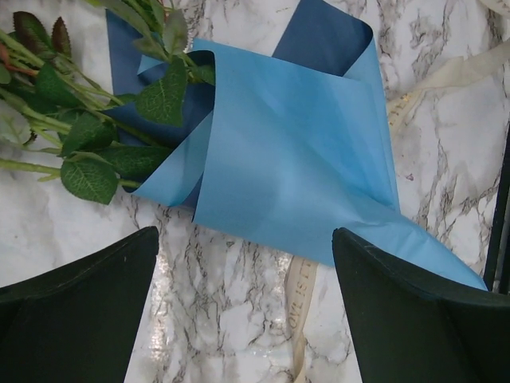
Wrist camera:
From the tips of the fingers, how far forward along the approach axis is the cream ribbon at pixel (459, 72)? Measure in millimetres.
Approximately 187 mm.
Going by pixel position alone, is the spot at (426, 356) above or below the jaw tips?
Below.
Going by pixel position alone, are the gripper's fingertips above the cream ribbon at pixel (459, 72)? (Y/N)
N.
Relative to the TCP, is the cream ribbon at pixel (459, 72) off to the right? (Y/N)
Y
